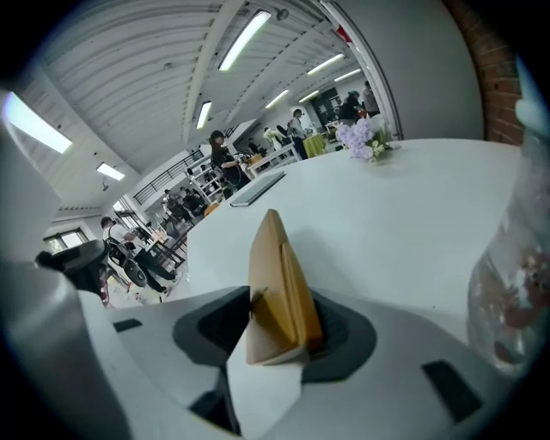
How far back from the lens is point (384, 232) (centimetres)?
11.5 cm.
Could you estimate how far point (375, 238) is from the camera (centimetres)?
11.8 cm.
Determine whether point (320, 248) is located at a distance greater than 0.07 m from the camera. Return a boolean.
True
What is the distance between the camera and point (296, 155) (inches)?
74.2 in.
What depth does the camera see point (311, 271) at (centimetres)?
13.2 cm.
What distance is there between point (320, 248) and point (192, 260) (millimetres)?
333 mm.
